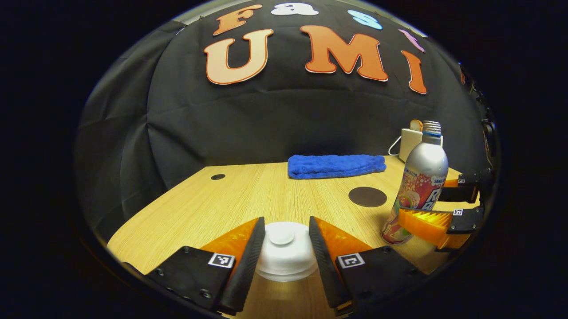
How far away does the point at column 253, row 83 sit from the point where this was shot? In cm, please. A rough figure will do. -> Estimated at 46 cm.
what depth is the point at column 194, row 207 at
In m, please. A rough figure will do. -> Close to 0.29 m.
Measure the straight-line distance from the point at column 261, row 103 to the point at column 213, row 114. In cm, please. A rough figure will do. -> Approximately 21 cm.
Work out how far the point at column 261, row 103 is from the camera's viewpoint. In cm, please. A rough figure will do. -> I'd say 50 cm.
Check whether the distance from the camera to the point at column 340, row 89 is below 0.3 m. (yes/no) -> No
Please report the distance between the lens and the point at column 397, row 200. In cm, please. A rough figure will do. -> Somewhere near 15 cm.
